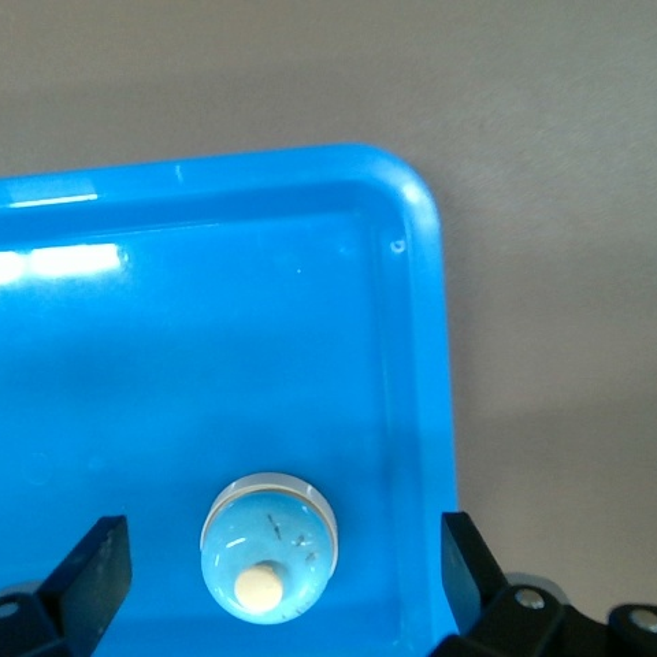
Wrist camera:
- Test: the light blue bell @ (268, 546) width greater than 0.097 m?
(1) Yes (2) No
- 2
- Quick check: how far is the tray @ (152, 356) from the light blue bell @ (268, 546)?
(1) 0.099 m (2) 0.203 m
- 1
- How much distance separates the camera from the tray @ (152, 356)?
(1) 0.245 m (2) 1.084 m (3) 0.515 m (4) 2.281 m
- 1
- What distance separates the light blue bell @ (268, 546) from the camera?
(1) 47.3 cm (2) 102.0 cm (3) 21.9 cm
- 3
